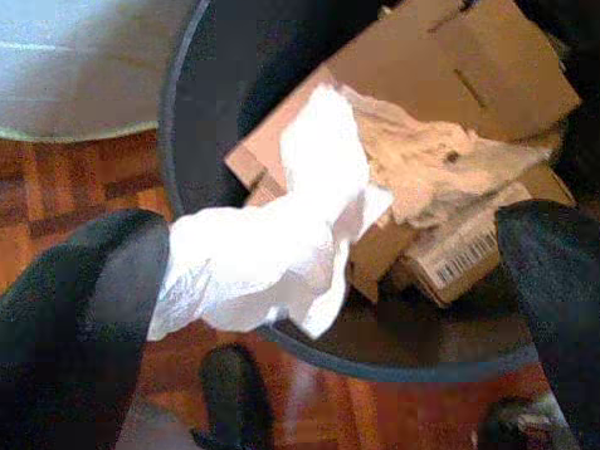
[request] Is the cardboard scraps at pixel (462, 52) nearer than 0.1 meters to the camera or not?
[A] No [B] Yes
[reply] [A]
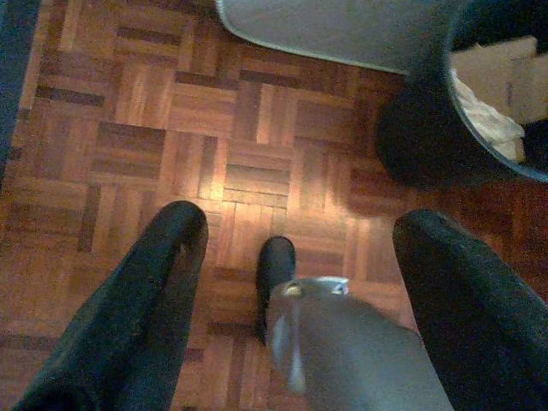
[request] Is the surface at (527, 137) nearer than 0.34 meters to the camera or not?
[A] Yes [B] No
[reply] [B]
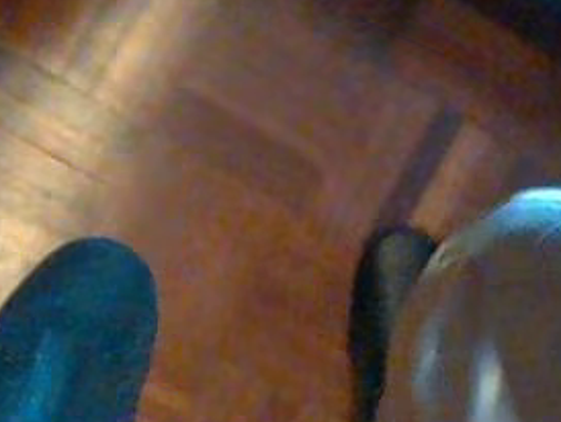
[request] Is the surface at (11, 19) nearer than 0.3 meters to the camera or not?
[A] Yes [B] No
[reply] [B]
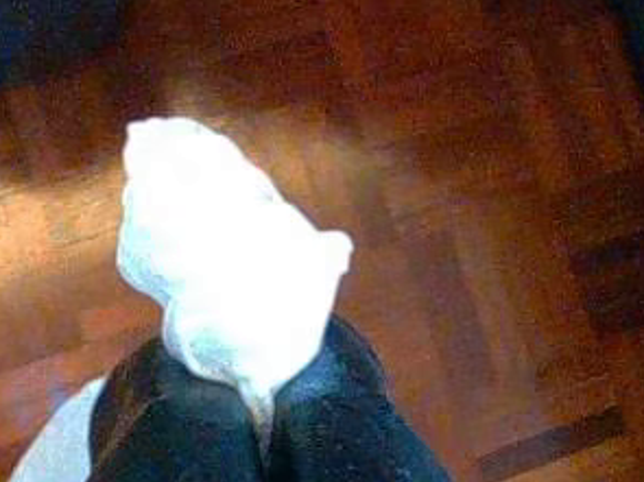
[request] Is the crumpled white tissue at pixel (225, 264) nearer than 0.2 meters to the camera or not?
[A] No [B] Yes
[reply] [B]
